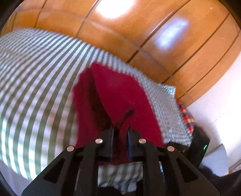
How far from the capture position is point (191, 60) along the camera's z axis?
54.4 centimetres

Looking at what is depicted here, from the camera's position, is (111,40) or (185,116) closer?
(111,40)

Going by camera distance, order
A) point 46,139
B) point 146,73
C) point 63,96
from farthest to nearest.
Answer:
point 146,73 → point 63,96 → point 46,139

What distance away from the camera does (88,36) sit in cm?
45.4

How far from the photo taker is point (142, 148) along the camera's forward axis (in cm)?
7.3

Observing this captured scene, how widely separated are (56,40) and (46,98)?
0.374 meters

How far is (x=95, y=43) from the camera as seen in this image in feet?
1.644

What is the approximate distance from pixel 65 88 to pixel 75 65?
126 mm

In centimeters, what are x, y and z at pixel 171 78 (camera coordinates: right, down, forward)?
(45.0, -19.7, 71.1)

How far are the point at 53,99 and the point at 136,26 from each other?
1.867ft

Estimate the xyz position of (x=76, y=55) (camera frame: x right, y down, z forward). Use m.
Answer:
(-0.197, -0.206, 0.345)

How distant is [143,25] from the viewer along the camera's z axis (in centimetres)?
41.1

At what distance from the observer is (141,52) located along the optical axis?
1.834 feet

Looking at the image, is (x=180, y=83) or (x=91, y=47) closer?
(x=91, y=47)

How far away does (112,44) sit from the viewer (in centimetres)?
51.4

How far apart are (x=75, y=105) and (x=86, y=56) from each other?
0.907ft

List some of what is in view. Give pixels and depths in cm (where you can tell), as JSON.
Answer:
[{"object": "plaid cloth", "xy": [187, 116], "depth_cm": 72.8}, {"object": "dark red knitted garment", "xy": [117, 93]}, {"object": "green light", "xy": [205, 147]}, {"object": "green-and-white checked bed cover", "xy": [37, 84]}]

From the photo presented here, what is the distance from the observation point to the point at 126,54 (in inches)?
22.62
